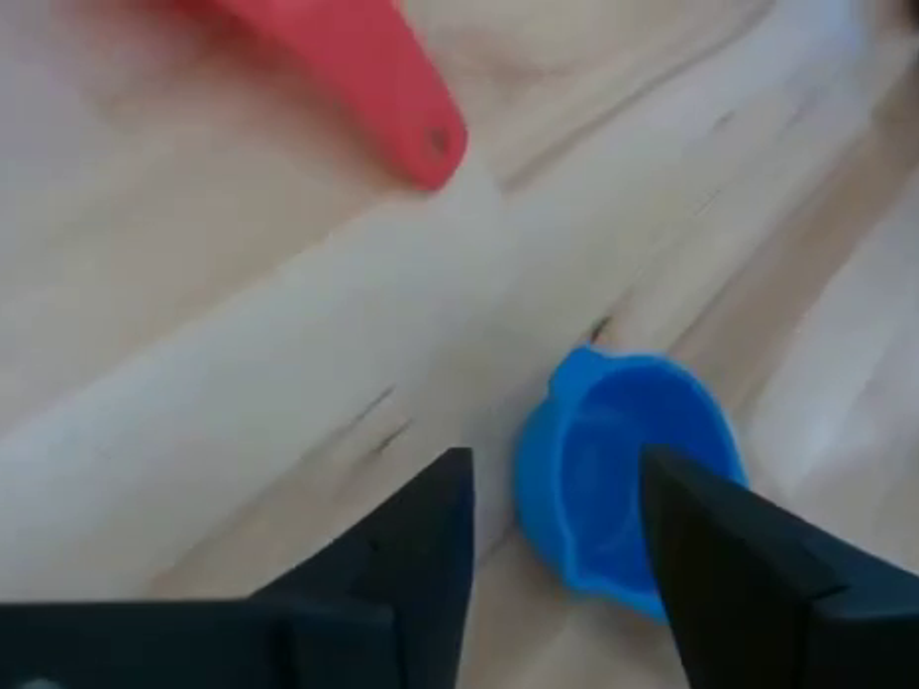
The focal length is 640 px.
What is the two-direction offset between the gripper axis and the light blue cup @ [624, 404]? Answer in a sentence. Go 2.9 cm to the right and 2.5 cm down.
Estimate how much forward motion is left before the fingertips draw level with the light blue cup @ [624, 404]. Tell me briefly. Roughly 8.8 cm ahead of the tips.
